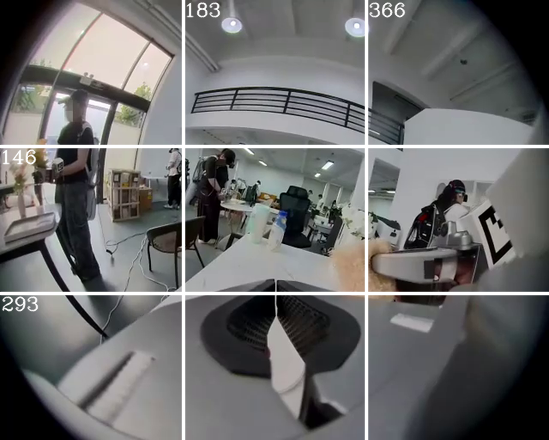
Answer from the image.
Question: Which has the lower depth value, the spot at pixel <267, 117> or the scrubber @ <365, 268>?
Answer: scrubber @ <365, 268>

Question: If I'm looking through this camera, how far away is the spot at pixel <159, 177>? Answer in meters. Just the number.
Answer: 2.66

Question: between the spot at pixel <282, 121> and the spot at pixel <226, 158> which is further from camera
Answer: spot at pixel <282, 121>

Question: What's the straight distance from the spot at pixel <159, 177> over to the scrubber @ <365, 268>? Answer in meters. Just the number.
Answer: 4.14

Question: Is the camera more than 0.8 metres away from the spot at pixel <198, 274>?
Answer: No

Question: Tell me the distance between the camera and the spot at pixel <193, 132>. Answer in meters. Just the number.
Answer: 3.56

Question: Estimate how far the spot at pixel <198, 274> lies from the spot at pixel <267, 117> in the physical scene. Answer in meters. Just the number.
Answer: 3.57

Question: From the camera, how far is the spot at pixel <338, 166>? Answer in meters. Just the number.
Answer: 4.15

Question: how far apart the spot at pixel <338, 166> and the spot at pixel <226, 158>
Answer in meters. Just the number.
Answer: 3.98

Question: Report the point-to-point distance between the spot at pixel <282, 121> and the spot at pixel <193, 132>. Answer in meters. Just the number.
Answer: 3.10

